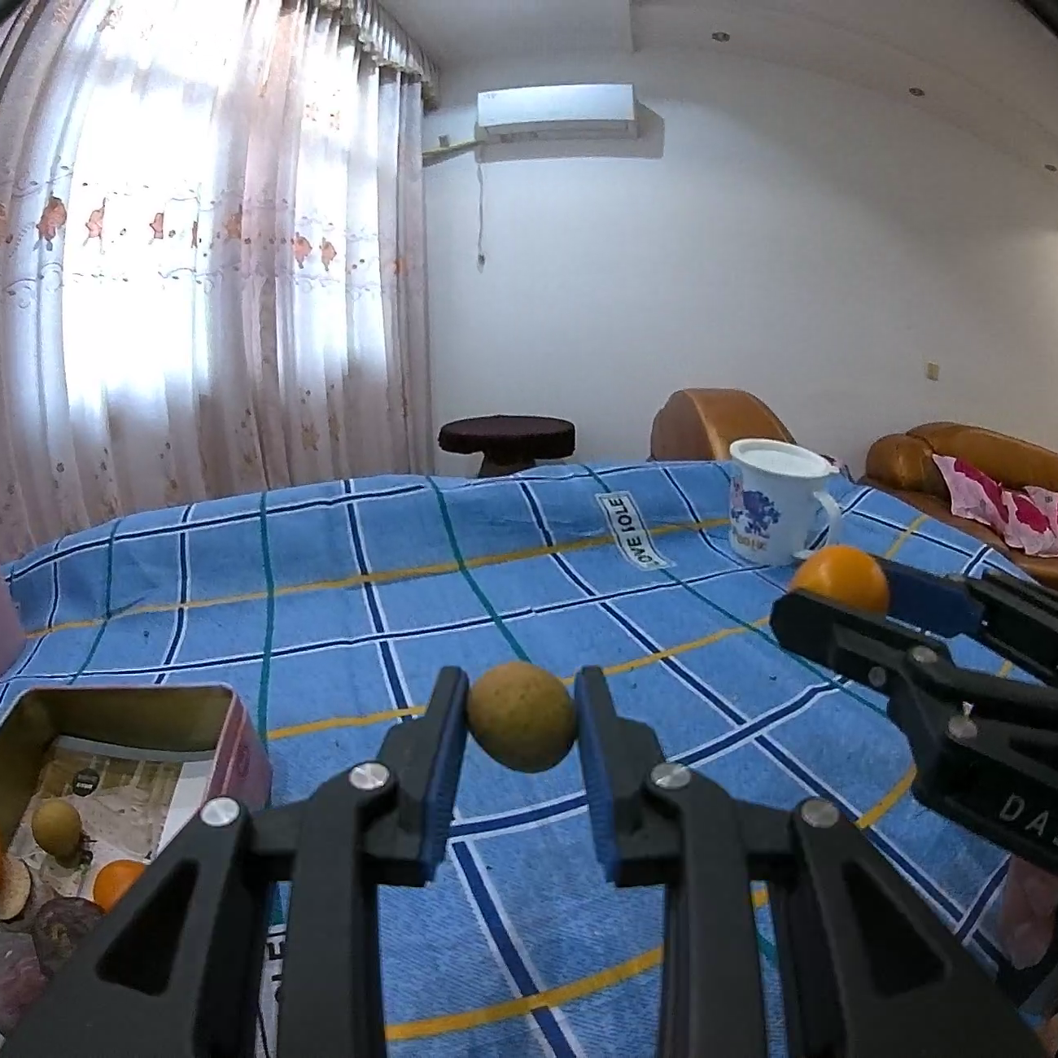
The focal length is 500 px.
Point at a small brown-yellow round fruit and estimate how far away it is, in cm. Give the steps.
Position in the image: (523, 717)
Edges: (471, 732), (573, 703)
Apparent size = √((573 − 471)² + (732 − 703)²) = 106 px
Real size ≈ 2.4 cm
Depth = focal length × real size / apparent size = 500 × 2.4 / 106 = 11.3 cm
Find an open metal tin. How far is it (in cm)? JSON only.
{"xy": [128, 701], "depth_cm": 17.7}
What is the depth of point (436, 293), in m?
2.329
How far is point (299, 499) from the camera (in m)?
0.399
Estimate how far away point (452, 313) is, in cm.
236.6
